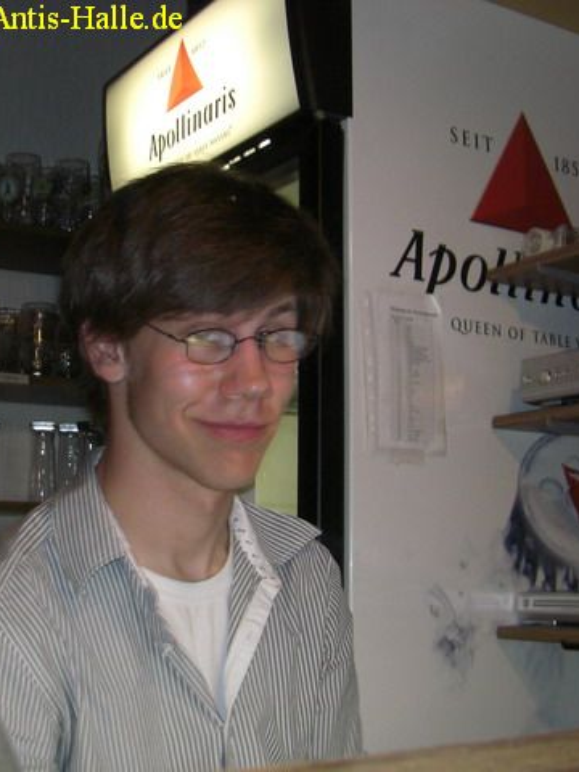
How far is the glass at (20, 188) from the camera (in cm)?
227.0
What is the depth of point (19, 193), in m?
2.232
